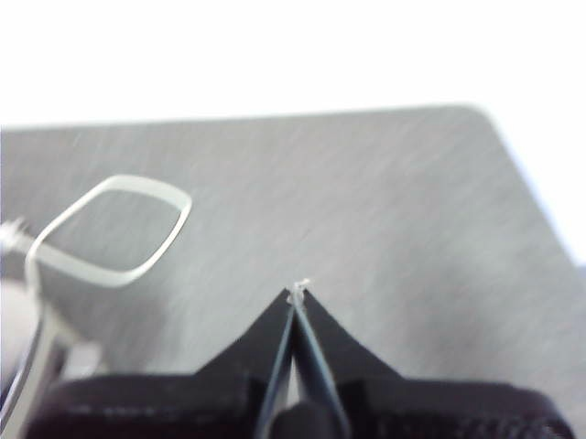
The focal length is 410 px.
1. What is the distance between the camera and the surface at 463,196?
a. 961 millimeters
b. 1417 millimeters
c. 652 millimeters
c
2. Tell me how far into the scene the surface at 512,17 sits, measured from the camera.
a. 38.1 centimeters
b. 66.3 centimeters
b
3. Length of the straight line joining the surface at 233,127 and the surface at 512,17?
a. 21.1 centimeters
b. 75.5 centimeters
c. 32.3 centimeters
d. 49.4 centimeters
d
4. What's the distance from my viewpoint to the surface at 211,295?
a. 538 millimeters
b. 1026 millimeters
a
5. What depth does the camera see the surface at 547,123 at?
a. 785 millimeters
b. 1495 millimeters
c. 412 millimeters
a
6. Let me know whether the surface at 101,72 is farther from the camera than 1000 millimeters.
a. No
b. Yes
a
